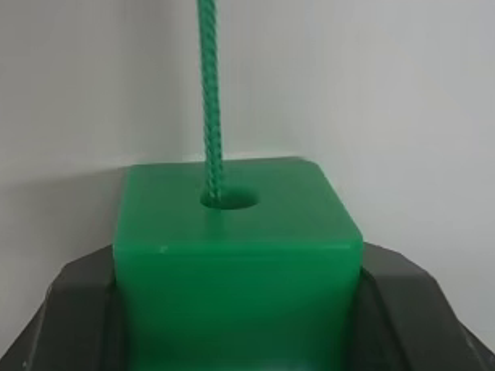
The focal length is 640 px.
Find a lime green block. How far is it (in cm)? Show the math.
Pixel: (239, 292)
Opposite edges: (124, 301), (351, 296)
Apparent span = sqrt((351 - 124)^2 + (301 - 296)^2) = 227 px
Actual span ≈ 2.8 cm
Distance from the camera = focal length * actual span / apparent span = 640 * 2.8 / 227 = 7.9 cm
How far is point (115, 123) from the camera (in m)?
0.093
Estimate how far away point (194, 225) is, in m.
0.080
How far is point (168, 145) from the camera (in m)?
0.095
